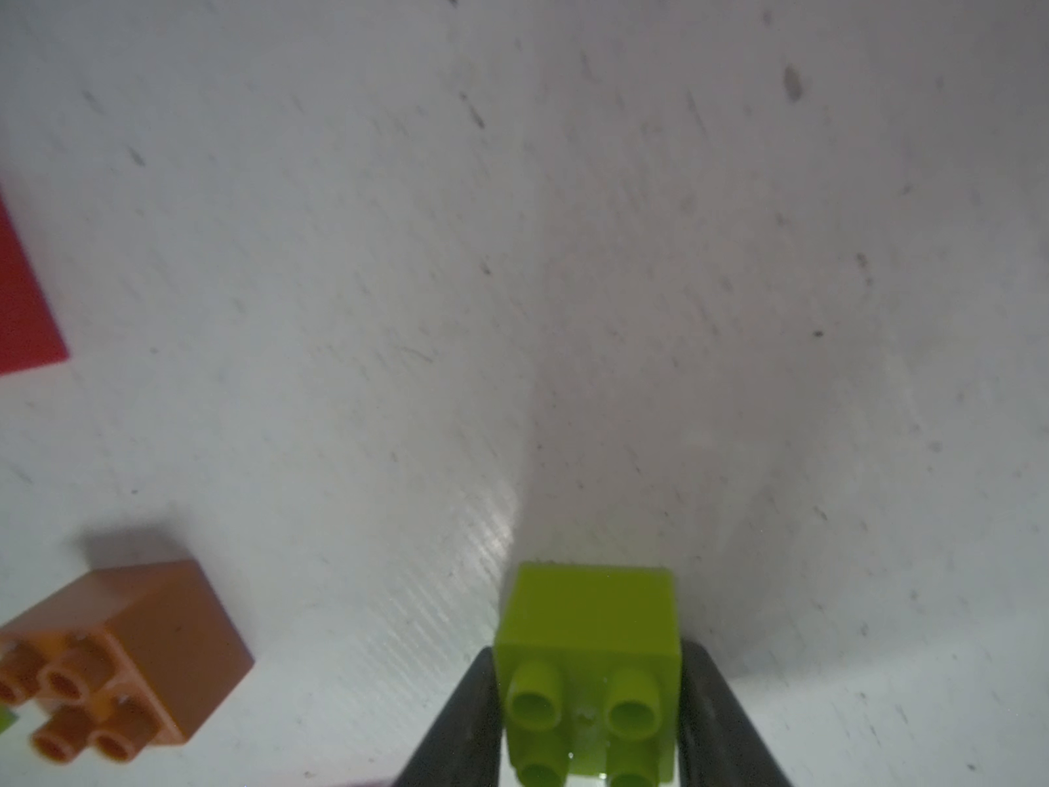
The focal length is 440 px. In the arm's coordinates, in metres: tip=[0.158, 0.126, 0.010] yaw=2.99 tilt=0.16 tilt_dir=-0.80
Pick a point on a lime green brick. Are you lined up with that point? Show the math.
Lime green brick: pixel (585, 614)
Going straight down, the gripper lands at: (577, 661)
Gap right in the picture ~ 0.002 m
Gap up in the picture ~ 0.023 m
Picture right, in the arm's axes = (cos(yaw), sin(yaw)) = (cos(2.99), sin(2.99)) = (-0.989, 0.151)
Picture up, in the arm's axes = (-sin(yaw), cos(yaw)) = (-0.151, -0.989)
Move = gap right * picture right + gap up * picture up = 0.002 * (-0.989, 0.151) + 0.023 * (-0.151, -0.989) = (-0.005, -0.022) m
Target = tip + move = (0.158, 0.126) + (-0.005, -0.022) = (0.153, 0.104) m
Length of the move = sqrt((-0.005)**2 + (-0.022)**2) = 0.023 m
Lined up (within 0.02 m)? 0.023 >= 0.02, so no
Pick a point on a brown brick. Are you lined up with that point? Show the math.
Brown brick: pixel (128, 655)
Going straight down, the gripper lands at: (577, 661)
Gap right in the picture ~ -0.084 m
Gap up in the picture ~ 0.009 m
Picture right, in the arm's axes = (cos(yaw), sin(yaw)) = (cos(2.99), sin(2.99)) = (-0.989, 0.151)
Picture up, in the arm's axes = (-sin(yaw), cos(yaw)) = (-0.151, -0.989)
Move = gap right * picture right + gap up * picture up = -0.084 * (-0.989, 0.151) + 0.009 * (-0.151, -0.989) = (0.082, -0.022) m
Target = tip + move = (0.158, 0.126) + (0.082, -0.022) = (0.240, 0.104) m
Length of the move = sqrt(0.082**2 + (-0.022)**2) = 0.085 m
Lined up (within 0.02 m)? 0.085 >= 0.02, so no
